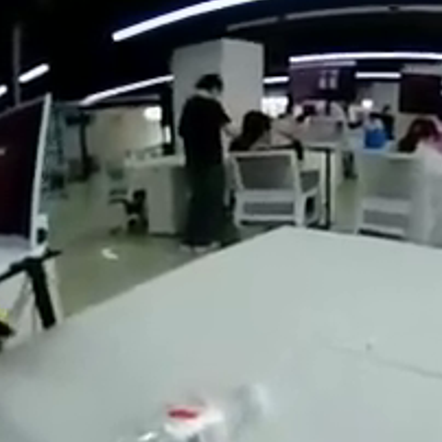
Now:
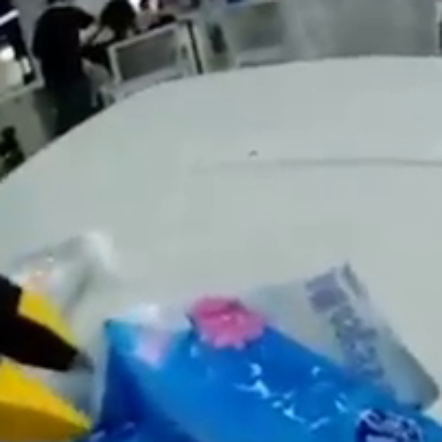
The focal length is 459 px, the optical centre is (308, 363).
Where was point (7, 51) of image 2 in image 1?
[154, 111]
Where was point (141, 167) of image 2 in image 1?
[284, 323]
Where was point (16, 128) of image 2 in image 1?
[148, 193]
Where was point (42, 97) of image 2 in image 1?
[179, 175]
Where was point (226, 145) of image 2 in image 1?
[351, 328]
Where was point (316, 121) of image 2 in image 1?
[420, 325]
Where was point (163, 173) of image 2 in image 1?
[301, 338]
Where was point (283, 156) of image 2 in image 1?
[390, 354]
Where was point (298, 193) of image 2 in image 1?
[395, 392]
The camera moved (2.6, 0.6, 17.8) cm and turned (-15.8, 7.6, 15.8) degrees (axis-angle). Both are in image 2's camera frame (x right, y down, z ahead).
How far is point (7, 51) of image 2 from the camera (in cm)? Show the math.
In image 1: (154, 111)
Lens distortion: too large to triangulate
Depth by eye: about 351.2 cm
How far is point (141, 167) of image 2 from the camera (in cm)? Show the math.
In image 1: (284, 323)
Lens distortion: too large to triangulate
Depth by eye: about 46.8 cm
